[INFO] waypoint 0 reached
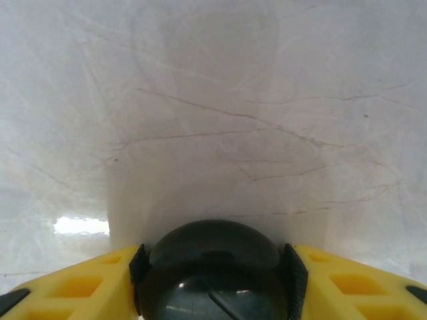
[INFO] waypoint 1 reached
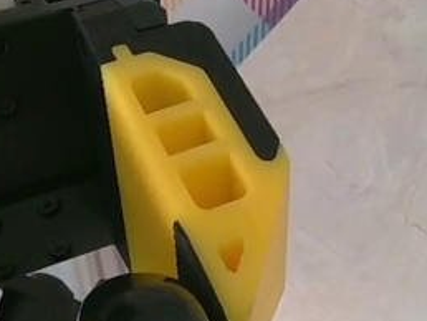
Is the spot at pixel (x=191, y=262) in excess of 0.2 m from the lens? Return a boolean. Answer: false
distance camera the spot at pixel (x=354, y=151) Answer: 0.518 m
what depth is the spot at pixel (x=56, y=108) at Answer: 0.153 m
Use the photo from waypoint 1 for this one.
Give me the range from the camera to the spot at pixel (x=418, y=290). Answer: 0.405 m
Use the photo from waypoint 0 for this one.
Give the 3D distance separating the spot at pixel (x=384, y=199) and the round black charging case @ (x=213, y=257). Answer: 0.058 m
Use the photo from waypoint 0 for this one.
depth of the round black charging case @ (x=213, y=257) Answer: 0.071 m
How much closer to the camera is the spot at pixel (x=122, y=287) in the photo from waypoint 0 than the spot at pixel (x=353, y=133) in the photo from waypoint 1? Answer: 0.462 m
